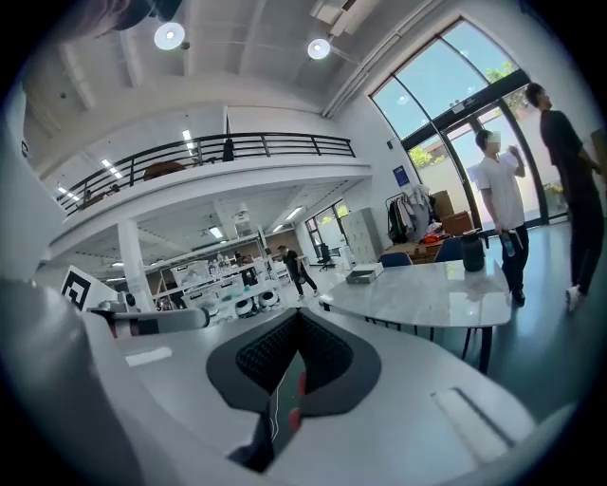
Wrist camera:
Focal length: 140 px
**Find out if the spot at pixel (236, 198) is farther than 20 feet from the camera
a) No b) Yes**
a) No

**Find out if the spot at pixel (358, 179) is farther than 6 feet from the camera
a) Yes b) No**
a) Yes

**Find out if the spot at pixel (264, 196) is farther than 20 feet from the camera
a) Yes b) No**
b) No

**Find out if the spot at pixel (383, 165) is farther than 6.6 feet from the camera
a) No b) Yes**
b) Yes

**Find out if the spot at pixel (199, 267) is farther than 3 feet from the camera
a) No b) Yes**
b) Yes

